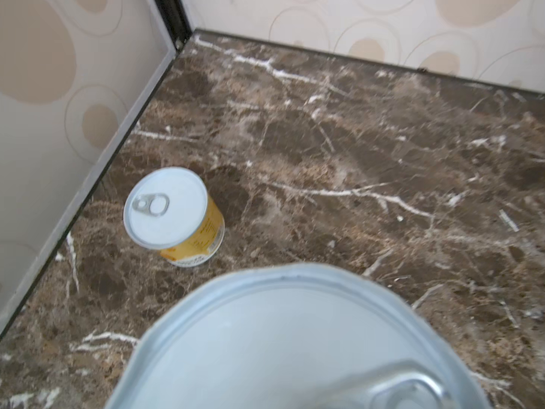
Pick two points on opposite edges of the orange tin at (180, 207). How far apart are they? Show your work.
True size ≈ 7.1 cm
Endpoints: (157, 250), (199, 176)
Size in the image = √((199 - 157)² + (250 - 176)²) = 85 px
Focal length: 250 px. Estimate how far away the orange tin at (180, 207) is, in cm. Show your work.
Distance from the camera = focal length × true size / size in the image = 250 × 7.1 / 85 = 20.9 cm
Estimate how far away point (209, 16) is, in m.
0.423
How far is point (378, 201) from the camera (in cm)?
29.2
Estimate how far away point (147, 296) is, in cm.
25.9
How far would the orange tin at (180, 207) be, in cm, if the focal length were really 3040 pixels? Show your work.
Distance from the camera = focal length × true size / size in the image = 3040 × 7.1 / 85 = 253.9 cm
